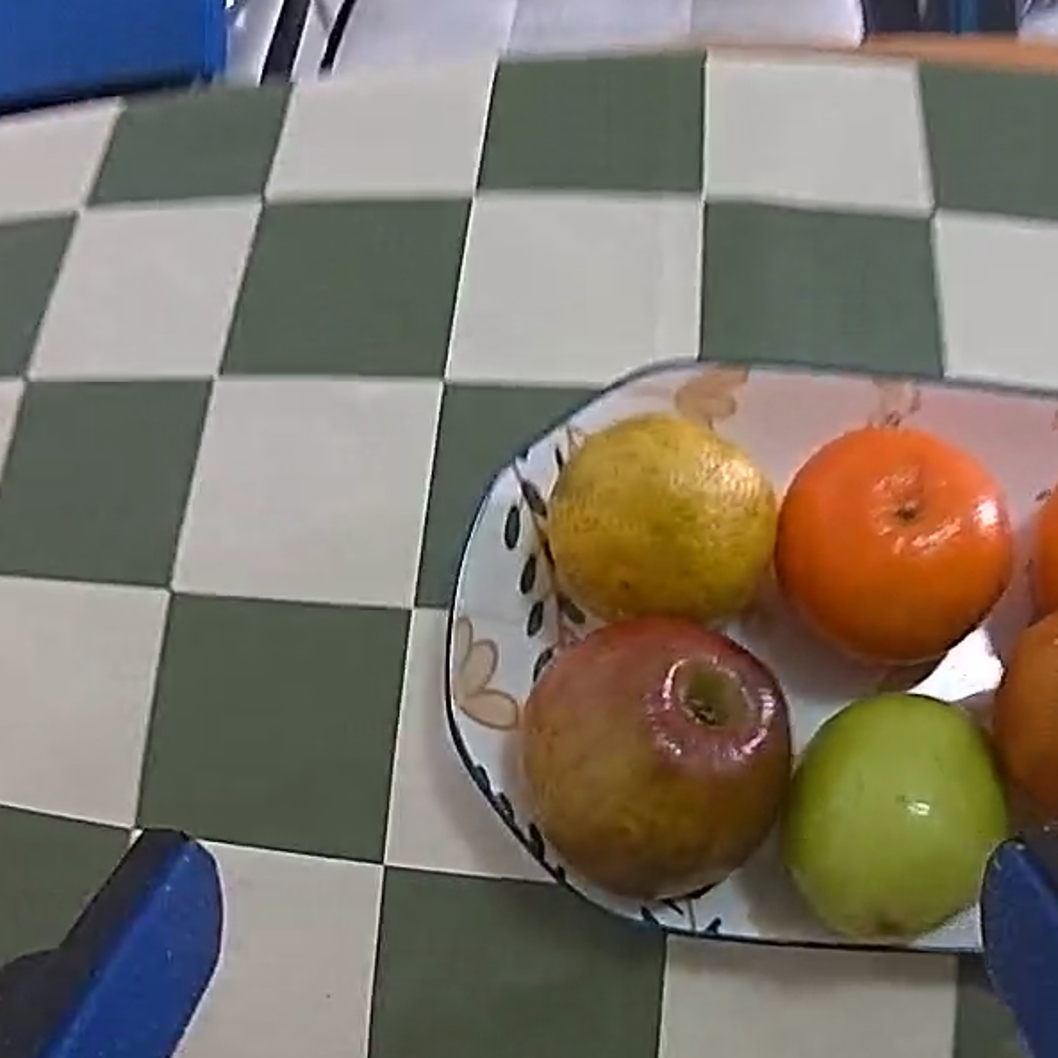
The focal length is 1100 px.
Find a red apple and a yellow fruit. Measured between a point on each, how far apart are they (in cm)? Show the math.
Red apple: pixel (652, 739), depth: about 23.1 cm
Yellow fruit: pixel (661, 521), depth: about 25.6 cm
Gap in the image plane: about 4.7 cm
Depth gap = 25.6 - 23.1 = 2.5 cm
Total distance = sqrt(gap in the image plane^2 + depth gap^2) = sqrt(4.7^2 + 2.5^2) = 5.3 cm
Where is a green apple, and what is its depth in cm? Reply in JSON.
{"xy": [900, 819], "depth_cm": 22.9}
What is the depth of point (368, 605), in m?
0.318
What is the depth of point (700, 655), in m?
0.244
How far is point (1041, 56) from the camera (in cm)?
38.7
